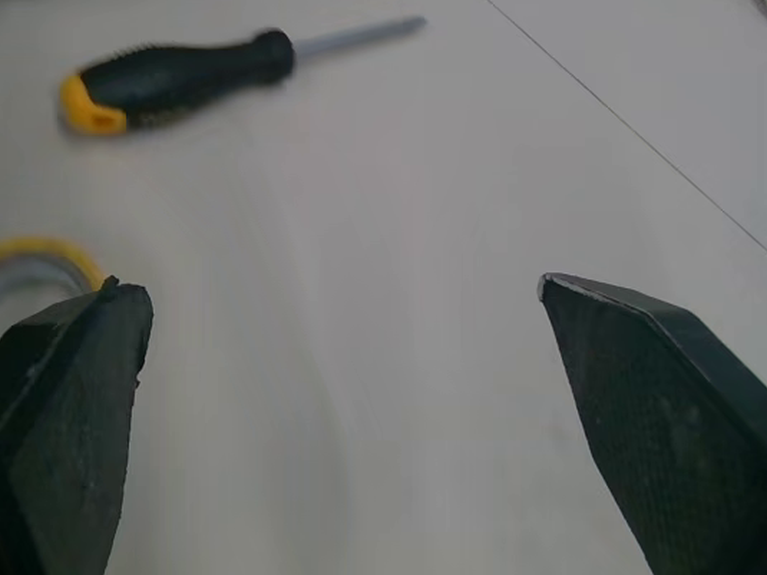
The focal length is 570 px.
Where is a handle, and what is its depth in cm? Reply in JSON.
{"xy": [142, 89], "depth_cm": 18.4}
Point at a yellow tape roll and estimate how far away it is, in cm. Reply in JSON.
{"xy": [62, 254], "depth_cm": 15.9}
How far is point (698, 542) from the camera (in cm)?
6.1
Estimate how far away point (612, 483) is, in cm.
7.8
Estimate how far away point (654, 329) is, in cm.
6.9
